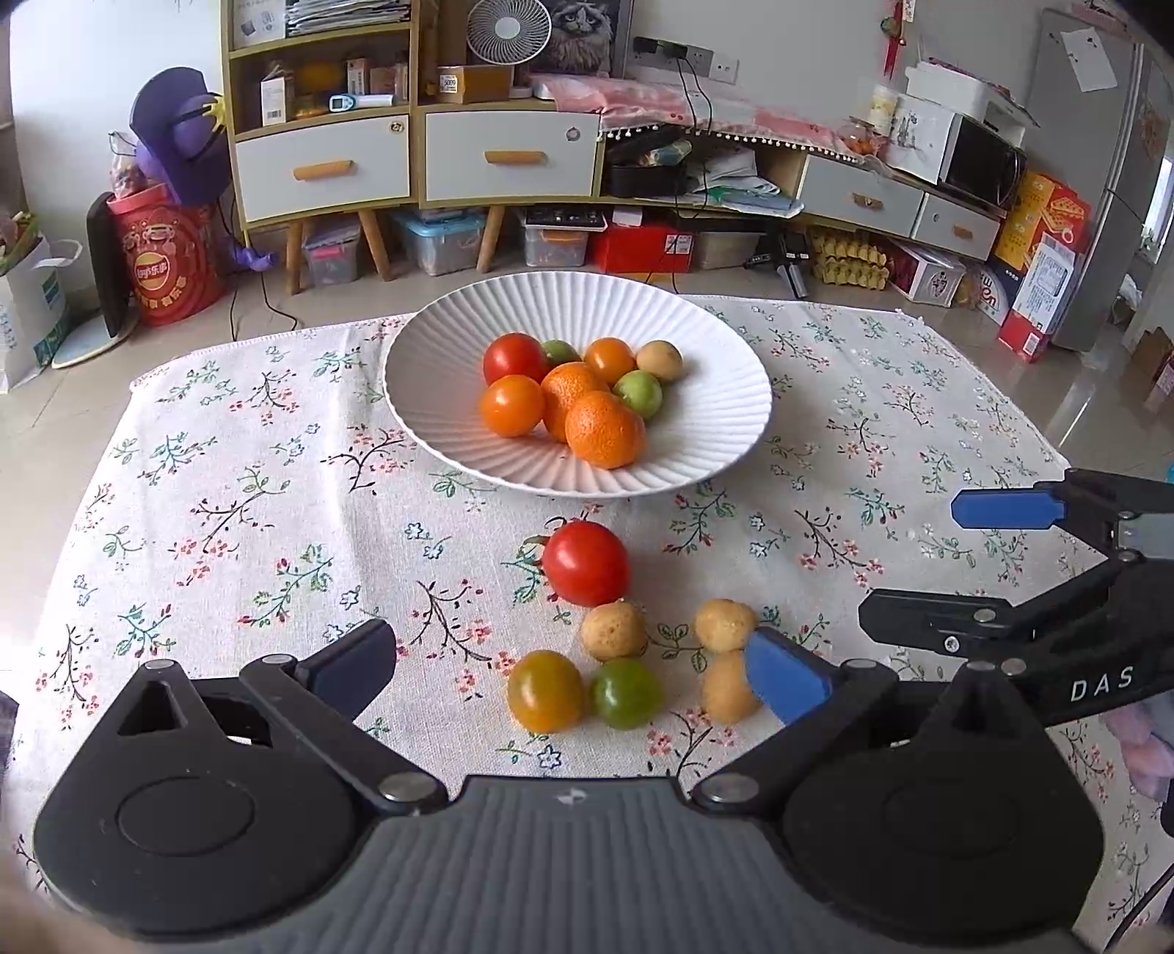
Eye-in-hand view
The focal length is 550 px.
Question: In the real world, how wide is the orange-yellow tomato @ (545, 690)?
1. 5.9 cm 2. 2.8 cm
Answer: 2. 2.8 cm

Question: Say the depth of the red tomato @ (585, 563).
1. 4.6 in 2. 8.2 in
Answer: 2. 8.2 in

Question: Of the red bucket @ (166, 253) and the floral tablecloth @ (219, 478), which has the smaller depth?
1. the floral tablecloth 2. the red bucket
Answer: 1. the floral tablecloth

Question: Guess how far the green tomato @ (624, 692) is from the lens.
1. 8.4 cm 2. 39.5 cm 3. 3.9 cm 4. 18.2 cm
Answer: 4. 18.2 cm

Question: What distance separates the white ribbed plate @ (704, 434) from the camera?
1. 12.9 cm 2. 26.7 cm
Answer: 2. 26.7 cm

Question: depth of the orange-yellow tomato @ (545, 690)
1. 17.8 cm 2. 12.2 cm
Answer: 1. 17.8 cm

